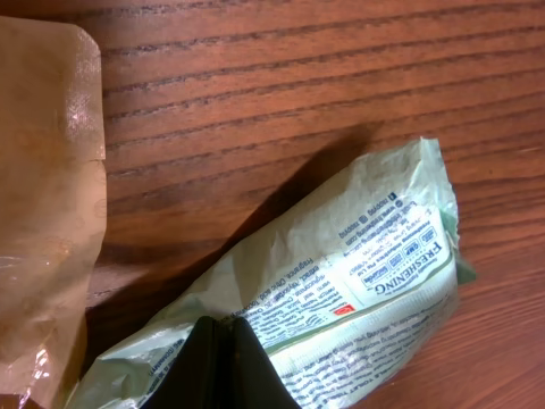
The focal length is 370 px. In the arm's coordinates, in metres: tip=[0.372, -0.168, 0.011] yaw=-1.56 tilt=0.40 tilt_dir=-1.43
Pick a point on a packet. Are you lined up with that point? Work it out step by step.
Packet: pixel (336, 280)
Spot straight below the gripper: (194, 291)
Offset right in the image ≈ 0.029 m
Offset up in the image ≈ 0.015 m
Image right, in the arm's axes = (cos(yaw), sin(yaw)) = (cos(-1.56), sin(-1.56)) = (0.011, -1.000)
Image up, in the arm's axes = (-sin(yaw), cos(yaw)) = (1.000, 0.011)
Move = offset right · image right + offset up · image up = 0.029 · (0.011, -1.000) + 0.015 · (1.000, 0.011) = (0.015, -0.029) m
Goal = tip + move = (0.372, -0.168) + (0.015, -0.029) = (0.387, -0.197) m
Distance to move = √(0.015² + (-0.029)²) = 0.033 m
Lined up (within 0.02 m)? 0.033 ≥ 0.02, so no
